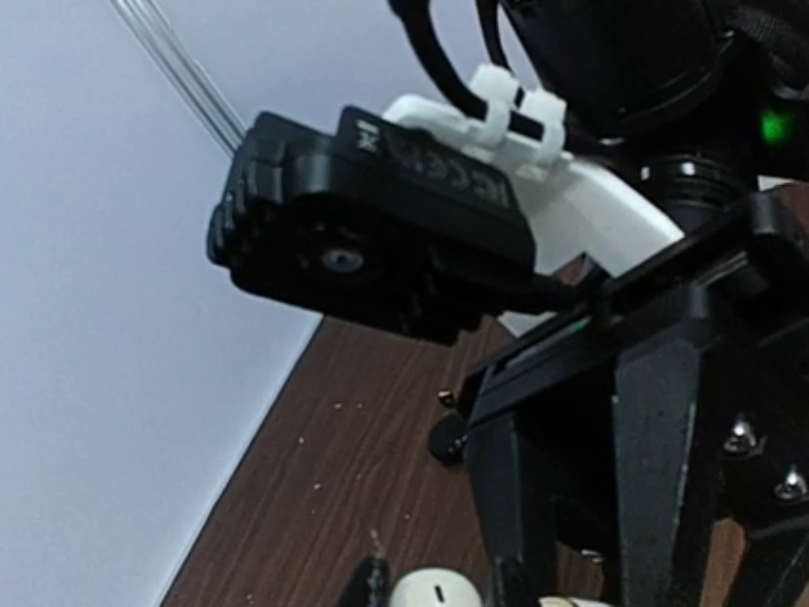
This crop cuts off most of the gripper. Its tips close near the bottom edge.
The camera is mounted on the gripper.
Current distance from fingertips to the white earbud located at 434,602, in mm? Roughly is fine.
11 mm
